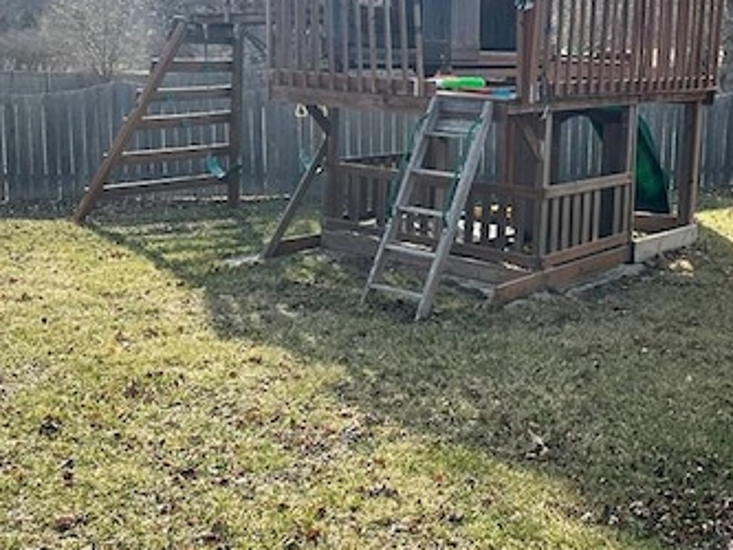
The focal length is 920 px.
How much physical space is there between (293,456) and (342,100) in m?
4.17

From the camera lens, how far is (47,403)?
5.24m

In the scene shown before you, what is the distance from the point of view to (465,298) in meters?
7.31

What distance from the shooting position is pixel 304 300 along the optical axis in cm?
730

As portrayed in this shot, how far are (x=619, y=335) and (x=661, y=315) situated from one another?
0.66 meters

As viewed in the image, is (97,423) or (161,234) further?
(161,234)

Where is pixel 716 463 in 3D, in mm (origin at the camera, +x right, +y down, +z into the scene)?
(1682, 909, 4317)

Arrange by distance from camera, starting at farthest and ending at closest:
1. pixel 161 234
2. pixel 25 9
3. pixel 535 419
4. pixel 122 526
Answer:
pixel 25 9 → pixel 161 234 → pixel 535 419 → pixel 122 526

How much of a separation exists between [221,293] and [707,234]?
18.1 ft

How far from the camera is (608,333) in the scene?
6.41 meters

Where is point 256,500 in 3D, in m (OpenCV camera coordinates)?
(-0.46, 0.96, 4.14)

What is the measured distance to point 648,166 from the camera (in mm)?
9660

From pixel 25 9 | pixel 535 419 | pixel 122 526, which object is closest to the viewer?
pixel 122 526

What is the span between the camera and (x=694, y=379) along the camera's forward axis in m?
5.43

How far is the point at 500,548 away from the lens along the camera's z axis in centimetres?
370

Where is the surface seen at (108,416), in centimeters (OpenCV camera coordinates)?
(-131, 72, 506)

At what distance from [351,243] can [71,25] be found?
88.4 feet

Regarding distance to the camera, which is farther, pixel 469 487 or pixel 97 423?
pixel 97 423

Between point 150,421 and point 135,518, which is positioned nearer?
point 135,518

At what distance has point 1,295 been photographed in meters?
7.38

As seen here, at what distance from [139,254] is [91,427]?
13.9 feet

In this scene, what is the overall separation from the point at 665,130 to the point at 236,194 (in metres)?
6.32

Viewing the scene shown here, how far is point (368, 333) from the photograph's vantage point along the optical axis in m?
6.42
